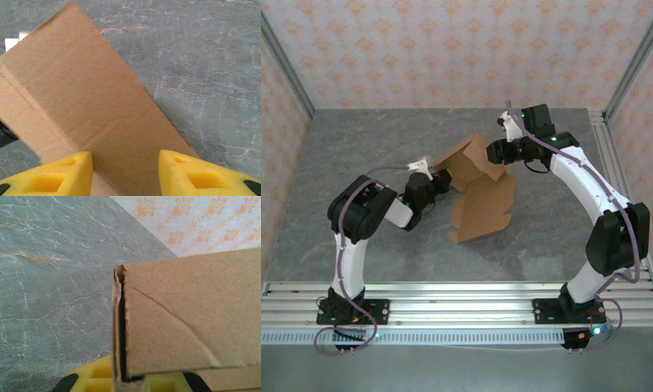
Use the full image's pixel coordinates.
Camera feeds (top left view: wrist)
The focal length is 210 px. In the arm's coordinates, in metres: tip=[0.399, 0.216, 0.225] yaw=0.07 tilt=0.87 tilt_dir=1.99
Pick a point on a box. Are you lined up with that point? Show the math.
Box: pixel (74, 89)
Where the gripper would land if it went straight down: (132, 159)
Error right in the picture ≈ -0.019 m
Error up in the picture ≈ 0.031 m
Picture right, in the arm's axes = (cos(yaw), sin(yaw)) = (cos(0.07), sin(0.07)) = (0.998, 0.070)
Picture up, in the arm's axes = (-sin(yaw), cos(yaw)) = (-0.070, 0.998)
Move = error right × picture right + error up × picture up = -0.019 × (0.998, 0.070) + 0.031 × (-0.070, 0.998) = (-0.021, 0.030) m
New position = tip + move = (0.399, 0.216) + (-0.021, 0.030) = (0.378, 0.246) m
Length of the move = √((-0.021)² + 0.030²) = 0.037 m
Lined up (within 0.02 m)? 0.037 ≥ 0.02, so no
